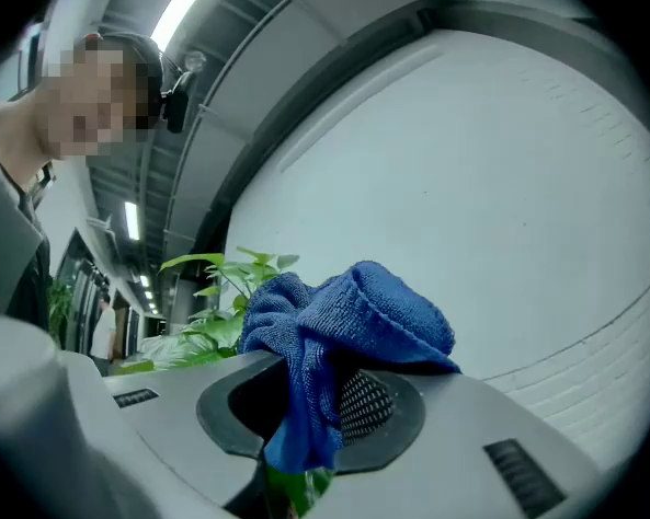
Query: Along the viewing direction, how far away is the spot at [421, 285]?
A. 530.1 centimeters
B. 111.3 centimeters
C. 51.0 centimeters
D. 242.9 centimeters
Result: C
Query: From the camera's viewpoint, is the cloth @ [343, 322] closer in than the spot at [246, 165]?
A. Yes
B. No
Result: A
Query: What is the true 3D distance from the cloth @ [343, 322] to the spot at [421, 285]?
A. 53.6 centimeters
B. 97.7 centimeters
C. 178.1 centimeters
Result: A
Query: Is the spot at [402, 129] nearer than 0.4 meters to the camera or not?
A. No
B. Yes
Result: A
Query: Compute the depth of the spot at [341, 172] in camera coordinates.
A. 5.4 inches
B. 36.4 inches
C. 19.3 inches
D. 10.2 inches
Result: B
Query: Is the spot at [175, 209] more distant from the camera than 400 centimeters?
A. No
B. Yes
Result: A
